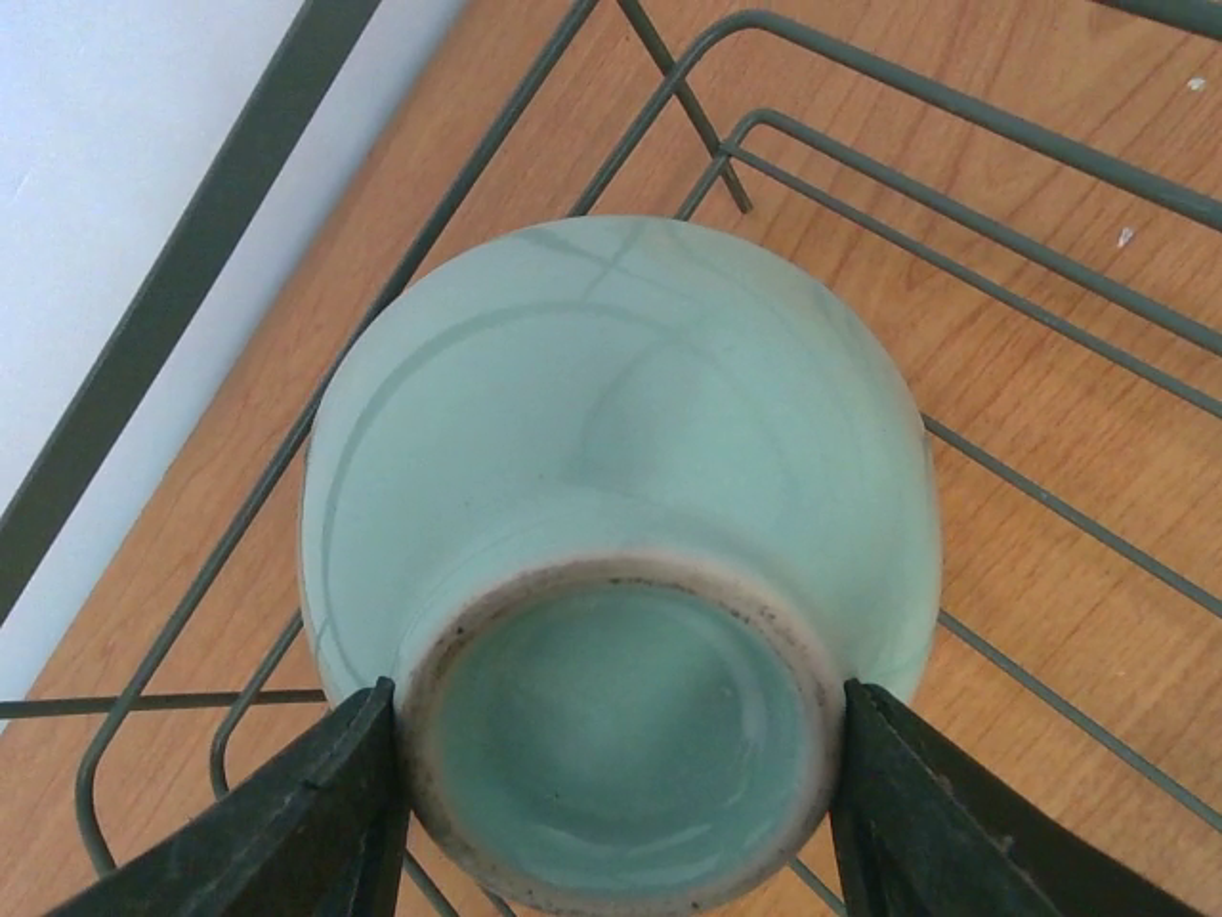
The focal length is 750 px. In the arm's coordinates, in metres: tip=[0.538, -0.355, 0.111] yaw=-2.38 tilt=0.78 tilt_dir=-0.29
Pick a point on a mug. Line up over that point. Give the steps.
Mug: at (621, 507)
Where the gripper would land: (615, 734)
Gap right in the picture: about 0.007 m
Gap up in the picture: about 0.028 m
Picture right, in the arm's axes = (cos(yaw), sin(yaw)) = (cos(-2.38), sin(-2.38)) = (-0.724, -0.690)
Picture up, in the arm's axes = (-sin(yaw), cos(yaw)) = (0.690, -0.724)
Move = gap right * picture right + gap up * picture up = 0.007 * (-0.724, -0.690) + 0.028 * (0.690, -0.724) = (0.014, -0.025) m
Goal = tip + move = (0.538, -0.355) + (0.014, -0.025) = (0.552, -0.380) m
Distance to move = sqrt(0.014^2 + (-0.025)^2) = 0.029 m
Lined up before moving (within 0.02 m)? 0.029 >= 0.02, so no
